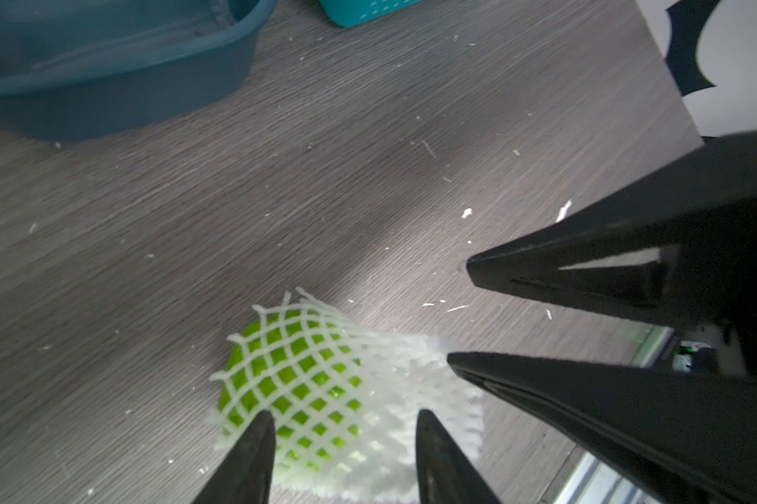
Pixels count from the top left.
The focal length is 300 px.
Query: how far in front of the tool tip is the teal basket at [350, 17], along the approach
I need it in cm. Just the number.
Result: 19.3
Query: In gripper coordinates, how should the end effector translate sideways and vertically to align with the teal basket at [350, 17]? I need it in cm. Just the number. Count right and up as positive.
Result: [0.8, 13.3]
